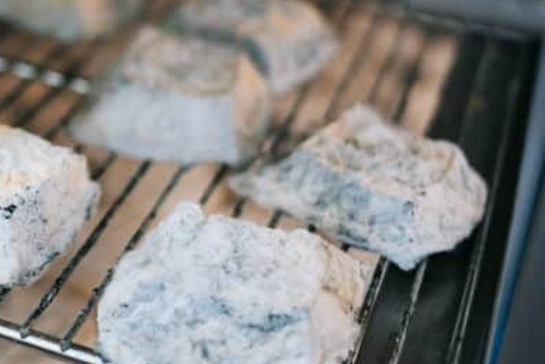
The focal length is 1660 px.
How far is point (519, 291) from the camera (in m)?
0.55
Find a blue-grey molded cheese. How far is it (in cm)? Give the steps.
Location: (233, 307)
Edges: (101, 298), (354, 312)
Size in the image = √((354 - 101)² + (312 - 298)²) = 253 px
Real size ≈ 7.8 cm
Distance = focal length × real size / size in the image = 1660 × 7.8 / 253 = 51.2 cm
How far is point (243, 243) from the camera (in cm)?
52.8
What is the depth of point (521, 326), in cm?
54.3
